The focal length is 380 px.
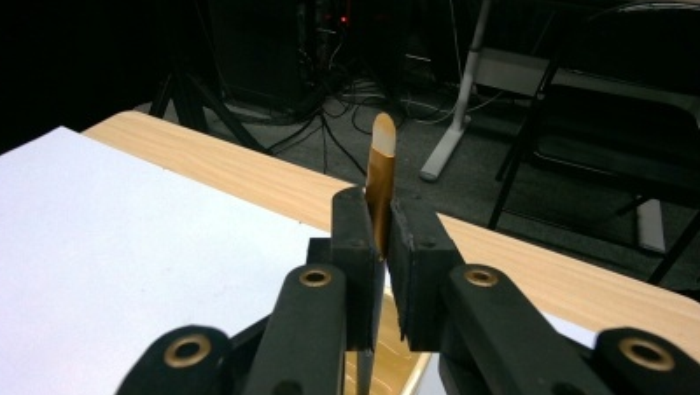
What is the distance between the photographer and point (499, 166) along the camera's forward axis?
1527 mm

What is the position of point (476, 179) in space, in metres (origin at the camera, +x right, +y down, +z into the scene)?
(0.486, -0.071, 1.464)

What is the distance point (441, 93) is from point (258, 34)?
3.210ft

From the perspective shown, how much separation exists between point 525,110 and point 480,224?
0.853 m

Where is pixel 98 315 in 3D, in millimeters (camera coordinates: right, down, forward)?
(-213, 100, 316)

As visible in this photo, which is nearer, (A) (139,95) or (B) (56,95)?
(B) (56,95)

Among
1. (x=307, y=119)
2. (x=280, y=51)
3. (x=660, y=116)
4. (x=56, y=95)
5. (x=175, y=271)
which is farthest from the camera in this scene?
(x=307, y=119)

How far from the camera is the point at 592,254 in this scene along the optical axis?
1209 millimetres

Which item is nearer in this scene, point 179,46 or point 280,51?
point 179,46

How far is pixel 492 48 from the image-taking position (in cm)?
142.3

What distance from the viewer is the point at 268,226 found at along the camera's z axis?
395mm

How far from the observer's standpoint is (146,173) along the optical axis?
45.4 centimetres

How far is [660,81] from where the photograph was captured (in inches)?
29.32

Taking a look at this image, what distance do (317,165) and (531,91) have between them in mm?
846

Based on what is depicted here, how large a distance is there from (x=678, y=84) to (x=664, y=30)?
115 millimetres

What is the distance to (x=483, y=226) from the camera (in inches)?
50.64

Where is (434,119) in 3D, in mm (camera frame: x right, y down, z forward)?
(395, -363, 1774)

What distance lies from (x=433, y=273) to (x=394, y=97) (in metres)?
1.782

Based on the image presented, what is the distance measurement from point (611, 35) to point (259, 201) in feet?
2.444

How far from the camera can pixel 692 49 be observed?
2.280 feet

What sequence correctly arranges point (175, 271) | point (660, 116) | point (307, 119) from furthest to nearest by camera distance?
point (307, 119) → point (660, 116) → point (175, 271)

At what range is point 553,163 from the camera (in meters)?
0.896

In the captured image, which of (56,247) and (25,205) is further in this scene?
(25,205)
